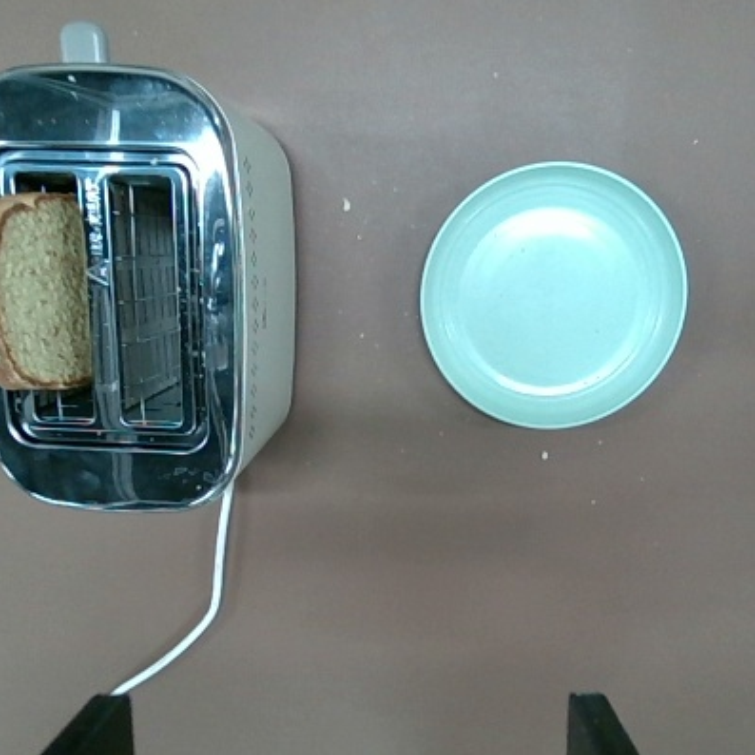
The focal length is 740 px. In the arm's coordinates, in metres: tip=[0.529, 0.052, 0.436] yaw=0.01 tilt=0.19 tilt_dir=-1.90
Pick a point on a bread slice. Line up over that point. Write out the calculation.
Bread slice: at (23, 240)
Going straight down, the gripper lands at: (422, 358)
Error right in the image: about -0.198 m
Error up in the image: about 0.101 m
Image right, in the arm's axes = (cos(yaw), sin(yaw)) = (cos(0.01), sin(0.01)) = (1.000, 0.010)
Image up, in the arm's axes = (-sin(yaw), cos(yaw)) = (-0.010, 1.000)
Move = error right * image right + error up * image up = -0.198 * (1.000, 0.010) + 0.101 * (-0.010, 1.000) = (-0.199, 0.099) m
Goal = tip + move = (0.529, 0.052) + (-0.199, 0.099) = (0.330, 0.151) m
Length of the move = sqrt((-0.199)^2 + 0.099^2) = 0.222 m
Lined up before moving (within 0.02 m)? 0.222 >= 0.02, so no
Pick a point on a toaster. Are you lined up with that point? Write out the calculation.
Toaster: at (179, 183)
Going straight down, the gripper lands at: (422, 358)
Error right in the image: about -0.121 m
Error up in the image: about 0.128 m
Image right, in the arm's axes = (cos(yaw), sin(yaw)) = (cos(0.01), sin(0.01)) = (1.000, 0.010)
Image up, in the arm's axes = (-sin(yaw), cos(yaw)) = (-0.010, 1.000)
Move = error right * image right + error up * image up = -0.121 * (1.000, 0.010) + 0.128 * (-0.010, 1.000) = (-0.122, 0.127) m
Goal = tip + move = (0.529, 0.052) + (-0.122, 0.127) = (0.407, 0.179) m
Length of the move = sqrt((-0.122)^2 + 0.127^2) = 0.176 m
Lined up (within 0.02 m)? 0.176 >= 0.02, so no
